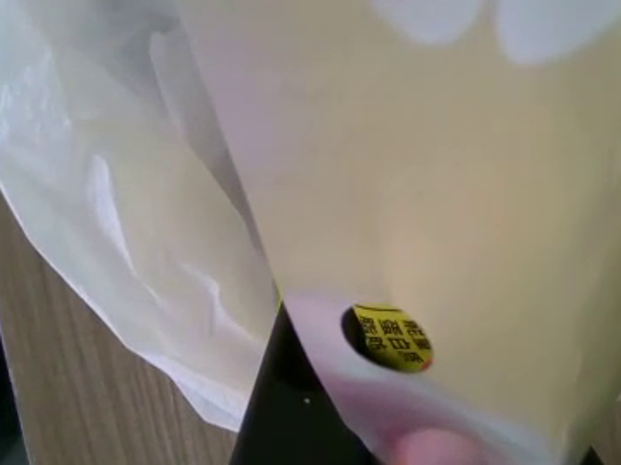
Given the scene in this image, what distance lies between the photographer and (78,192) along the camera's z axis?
153 millimetres

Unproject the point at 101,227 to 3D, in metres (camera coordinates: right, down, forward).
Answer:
(-0.055, -0.001, 0.152)

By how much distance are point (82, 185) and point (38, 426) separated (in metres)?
0.110

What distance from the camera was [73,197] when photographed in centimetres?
15.4

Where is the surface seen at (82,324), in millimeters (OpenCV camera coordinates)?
(-85, 34, 212)

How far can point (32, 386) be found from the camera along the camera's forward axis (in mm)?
211

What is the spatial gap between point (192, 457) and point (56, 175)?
4.63 inches

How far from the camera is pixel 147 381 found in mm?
212

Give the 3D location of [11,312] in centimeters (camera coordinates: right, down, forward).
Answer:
(-11.1, 3.0, 21.2)

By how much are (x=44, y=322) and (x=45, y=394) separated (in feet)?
0.089

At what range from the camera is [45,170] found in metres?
0.157

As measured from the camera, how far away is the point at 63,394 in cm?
21.1

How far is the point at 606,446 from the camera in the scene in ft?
0.709

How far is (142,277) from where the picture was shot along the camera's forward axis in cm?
15.0

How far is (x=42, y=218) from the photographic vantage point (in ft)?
0.524
